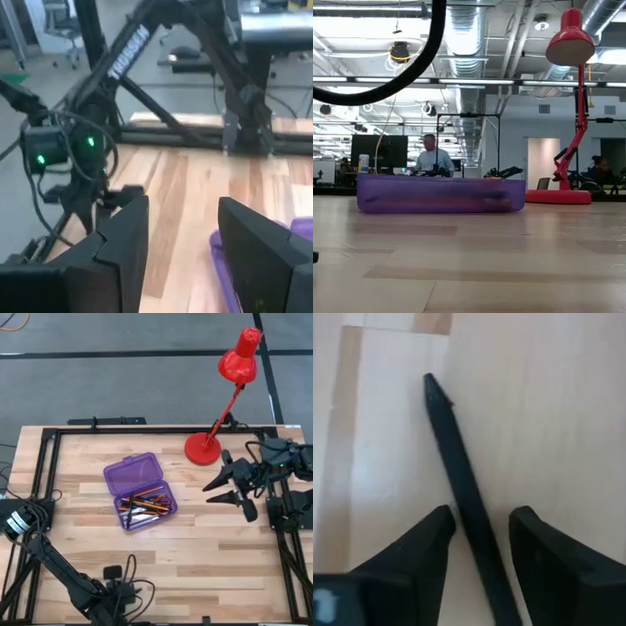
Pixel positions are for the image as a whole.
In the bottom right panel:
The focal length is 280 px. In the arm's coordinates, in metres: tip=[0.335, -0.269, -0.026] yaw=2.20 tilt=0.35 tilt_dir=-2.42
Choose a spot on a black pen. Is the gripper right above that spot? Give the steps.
Black pen: at (456, 470)
Going straight down, the gripper lands at: (479, 521)
Gap right in the picture ≈ -0.009 m
Gap up in the picture ≈ 0.020 m
Picture right, in the arm's axes = (cos(yaw), sin(yaw)) = (cos(2.20), sin(2.20)) = (-0.589, 0.808)
Picture up, in the arm's axes = (-sin(yaw), cos(yaw)) = (-0.808, -0.589)
Move = gap right × picture right + gap up × picture up = -0.009 × (-0.589, 0.808) + 0.020 × (-0.808, -0.589) = (-0.011, -0.019) m
New position = tip + move = (0.335, -0.269) + (-0.011, -0.019) = (0.324, -0.288) m
Distance to move = √((-0.011)² + (-0.019)²) = 0.022 m
Lined up (within 0.02 m)? 0.022 ≥ 0.02, so no
